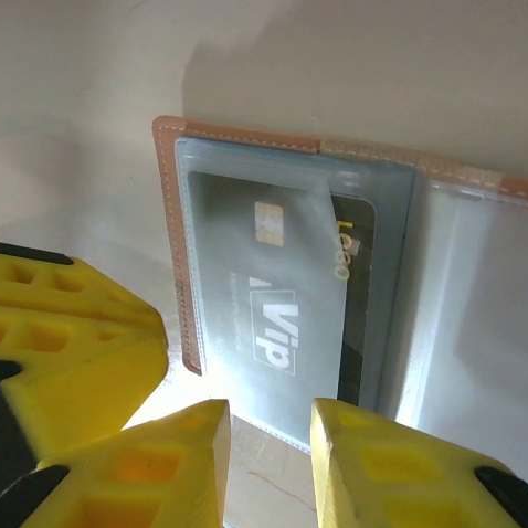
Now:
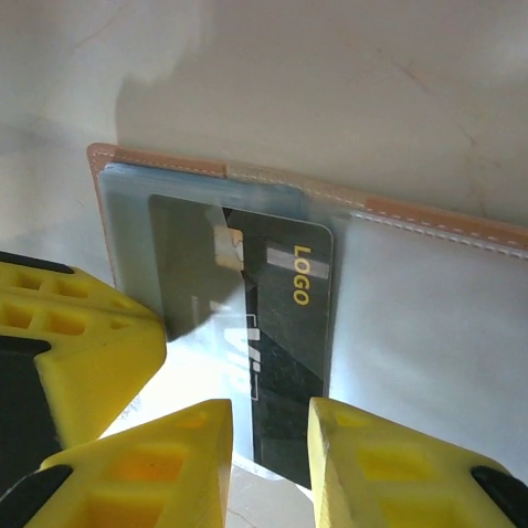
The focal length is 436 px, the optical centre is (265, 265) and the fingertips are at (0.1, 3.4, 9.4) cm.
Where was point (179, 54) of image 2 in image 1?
[268, 17]
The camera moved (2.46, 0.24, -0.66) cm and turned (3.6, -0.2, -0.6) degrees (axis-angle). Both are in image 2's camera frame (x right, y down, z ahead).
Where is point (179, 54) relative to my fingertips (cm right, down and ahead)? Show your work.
In image 1: (268, 17)
Lens distortion: small
With the camera's turn undone = (268, 17) rotated by (-3.6, 0.2, 0.6) degrees = (272, 52)
Disparity in x = 272 - 179 = 93 px
Pixels from centre = 272 - 265 = 7 px
Depth = (focal length * move right - pixels from centre * move ahead) / disparity = (436 * 2.46 - 7 * (-0.66)) / 93 = (1072.56 - (-4.62)) / 93 = 1077.18 / 93 = 11.6 cm
Right of the camera = (x - centre x) * depth / focal length = (179 - 265) * 11.6 / 436 = -2.3 cm
Down from the camera = (y - centre y) * depth / focal length = (54 - 265) * 11.6 / 436 = -5.6 cm
From the fingertips = (right, down, depth) - fingertips = (-2.3, -5.6, 11.6) - (0.1, 3.4, 9.4) = (-2.4, -9.0, 2.2) cm
Between the fingers? no
